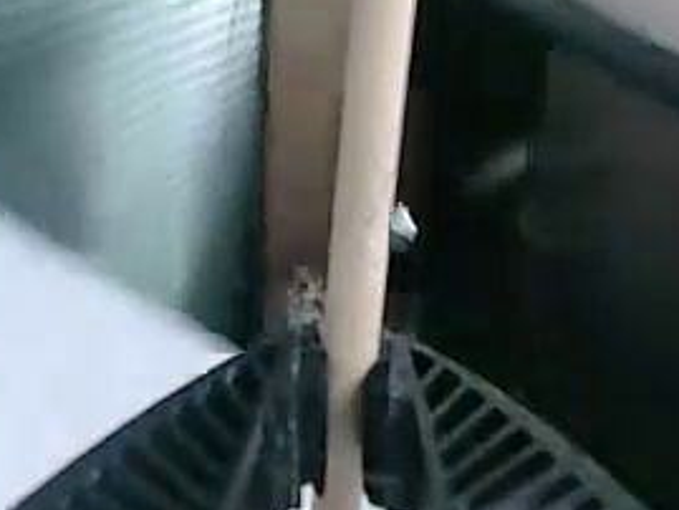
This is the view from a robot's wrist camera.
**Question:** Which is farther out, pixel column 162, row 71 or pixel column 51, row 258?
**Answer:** pixel column 162, row 71

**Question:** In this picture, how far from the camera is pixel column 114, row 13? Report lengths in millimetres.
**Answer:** 1152 mm

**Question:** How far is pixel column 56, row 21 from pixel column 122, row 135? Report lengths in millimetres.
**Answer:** 168 mm

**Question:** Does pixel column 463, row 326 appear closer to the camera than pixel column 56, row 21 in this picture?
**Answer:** yes

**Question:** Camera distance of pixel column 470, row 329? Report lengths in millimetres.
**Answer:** 871 mm

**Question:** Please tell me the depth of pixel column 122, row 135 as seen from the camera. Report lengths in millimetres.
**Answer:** 1232 mm

